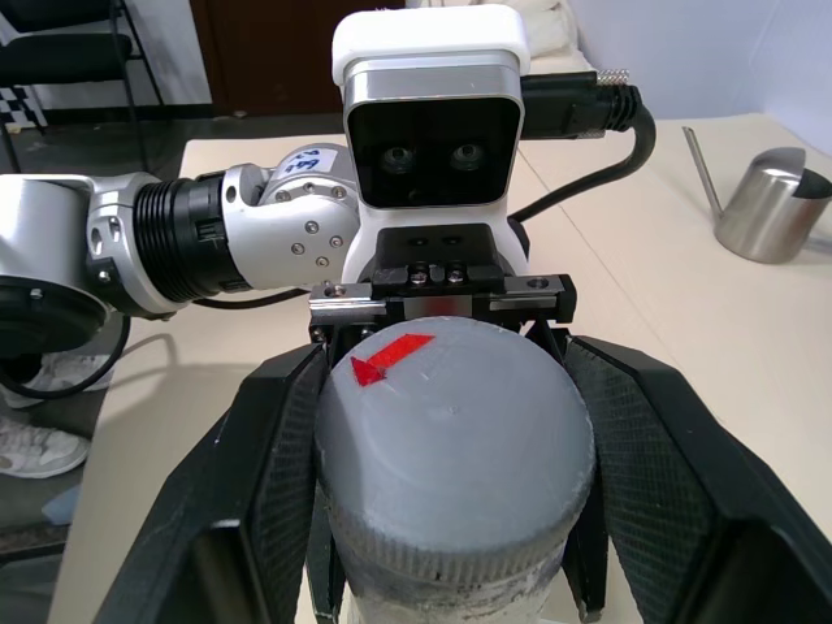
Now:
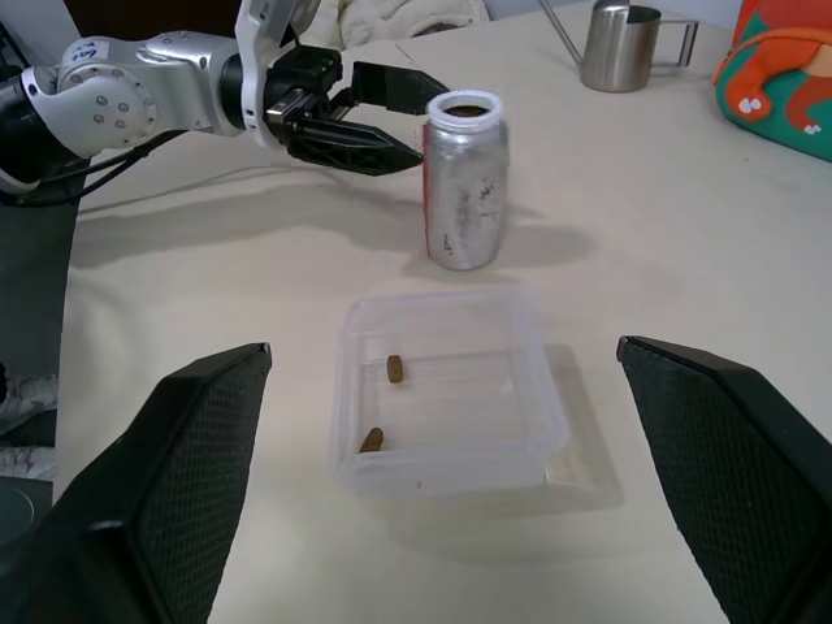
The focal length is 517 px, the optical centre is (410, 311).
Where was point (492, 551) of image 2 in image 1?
out of view
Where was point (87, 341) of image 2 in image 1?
[106, 477]
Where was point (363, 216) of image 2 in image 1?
hidden
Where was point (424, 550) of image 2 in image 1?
out of view
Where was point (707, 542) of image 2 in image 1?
on the gripper
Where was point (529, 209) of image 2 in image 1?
hidden
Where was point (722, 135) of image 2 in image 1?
out of view
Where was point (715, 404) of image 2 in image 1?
on the gripper
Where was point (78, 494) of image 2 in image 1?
on the gripper
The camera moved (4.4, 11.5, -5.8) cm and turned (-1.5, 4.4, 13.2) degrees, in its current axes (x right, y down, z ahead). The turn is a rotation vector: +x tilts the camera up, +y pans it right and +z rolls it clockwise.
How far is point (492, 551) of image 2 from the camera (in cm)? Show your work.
Same point in image 1: out of view, so can't triangulate
Estimated depth ≈ 23.1 cm
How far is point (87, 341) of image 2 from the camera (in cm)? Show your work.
Same point in image 1: (106, 477)
Lens distortion: small
With the camera's turn undone = (106, 477) rotated by (1.5, -4.4, -13.2) degrees = (101, 541)
Parallax in y = 541 - 341 = 200 px
Pixels from centre = 541 - 311 = 230 px
Depth = (focal length · move down - pixels from centre · move ahead) / parallax = (517 · 11.5 - 230 · (-5.8)) / 200 = (5945.5 - (-1334)) / 200 = 7279.5 / 200 = 36.4 cm
